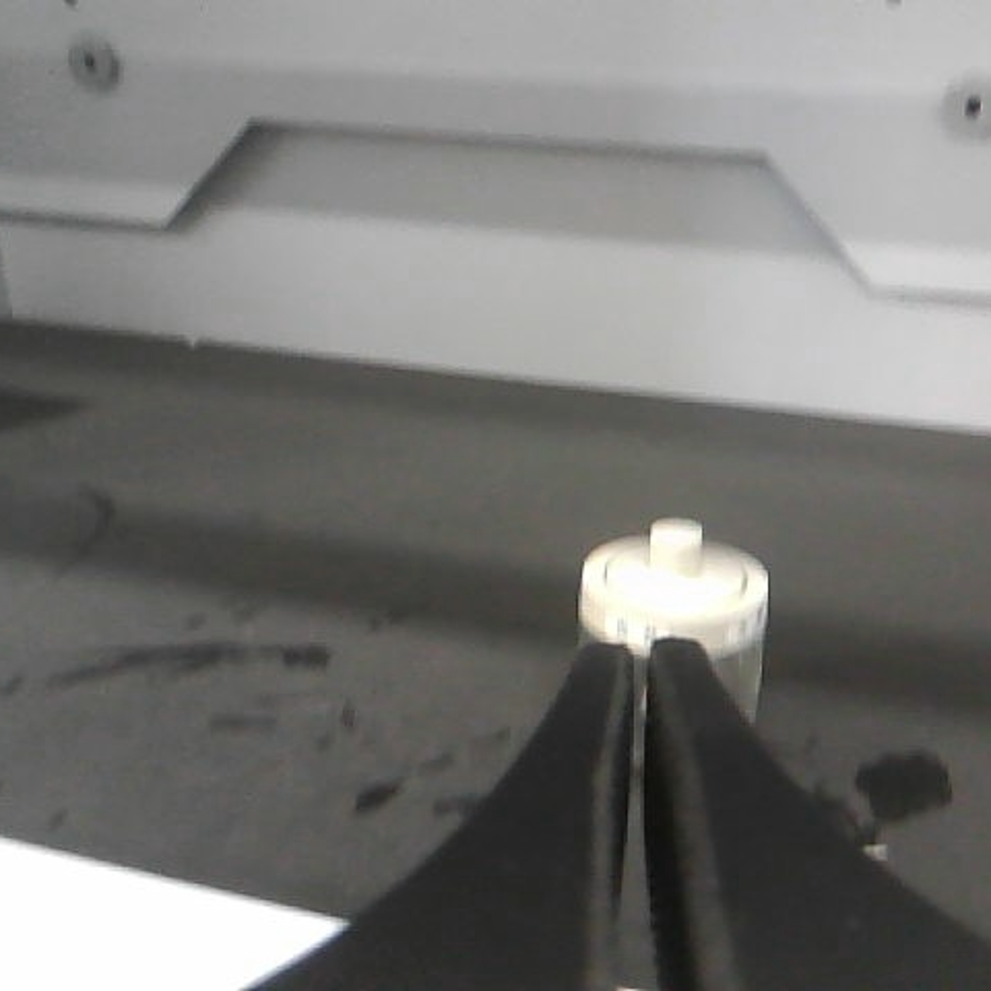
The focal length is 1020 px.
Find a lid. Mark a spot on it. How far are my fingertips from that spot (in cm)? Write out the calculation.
Where the fingertips would meet: at (645, 718), depth: about 12.0 cm
Lid: at (655, 587), depth: about 42.3 cm
Ahead = object depth - fingertip depth = 42.3 - 12.0 = 30.3 cm
Right of the fingertips: about 0.4 cm
Down from the fingertips: about 2.1 cm
Distance = sqrt(ahead^2 + right^2 + down^2) = sqrt(30.3^2 + 0.4^2 + 2.1^2) = 30.4 cm
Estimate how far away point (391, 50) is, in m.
0.946
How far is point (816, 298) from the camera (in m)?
0.946
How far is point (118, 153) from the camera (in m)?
1.051
